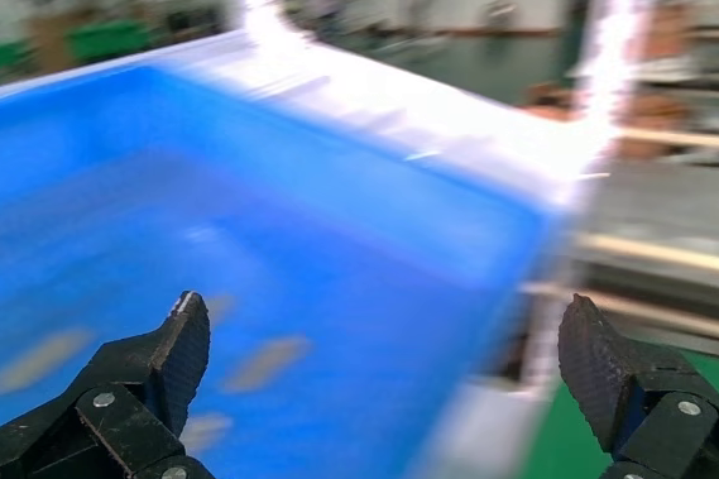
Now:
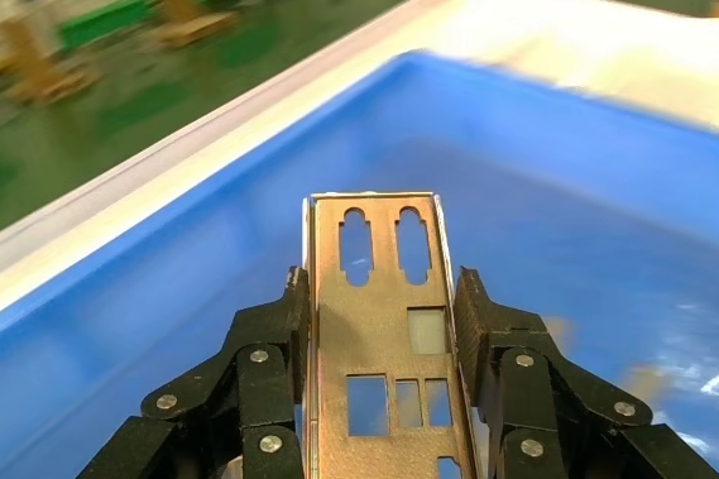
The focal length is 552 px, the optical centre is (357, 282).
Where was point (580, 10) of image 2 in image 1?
[357, 74]
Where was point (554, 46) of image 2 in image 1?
[323, 96]
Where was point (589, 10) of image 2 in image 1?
[364, 75]
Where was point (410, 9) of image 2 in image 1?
[206, 54]
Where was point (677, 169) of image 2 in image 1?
[368, 184]
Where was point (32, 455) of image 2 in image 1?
out of view
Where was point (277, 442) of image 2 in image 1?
on the gripper
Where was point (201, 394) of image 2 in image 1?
on the gripper
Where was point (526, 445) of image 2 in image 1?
on the gripper
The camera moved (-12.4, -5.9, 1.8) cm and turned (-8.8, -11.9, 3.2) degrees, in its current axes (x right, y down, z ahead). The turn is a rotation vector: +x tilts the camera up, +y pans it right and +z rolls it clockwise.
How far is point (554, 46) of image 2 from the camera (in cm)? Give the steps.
Match in image 1: (323, 96)
Lens distortion: small
Without the rotation = (323, 96) rotated by (8.8, 11.9, -3.2) degrees = (426, -7)
Shift in x = 426 - 554 = -128 px
Pixels from centre = 426 - 357 = 69 px
Depth = (focal length * move right - pixels from centre * move ahead) / shift = (552 * (-12.4) - 69 * 1.8) / (-128) = (-6844.8 - 124.2) / (-128) = -6969 / (-128) = 54.4 cm
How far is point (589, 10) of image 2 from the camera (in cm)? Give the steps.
Match in image 1: (364, 75)
Lens distortion: small
Without the rotation = (364, 75) rotated by (8.8, 11.9, -3.2) degrees = (470, -39)
Shift in x = 470 - 589 = -119 px
Pixels from centre = 470 - 357 = 113 px
Depth = (focal length * move right - pixels from centre * move ahead) / shift = (552 * (-12.4) - 113 * 1.8) / (-119) = (-6844.8 - 203.4) / (-119) = -7048.2 / (-119) = 59.2 cm
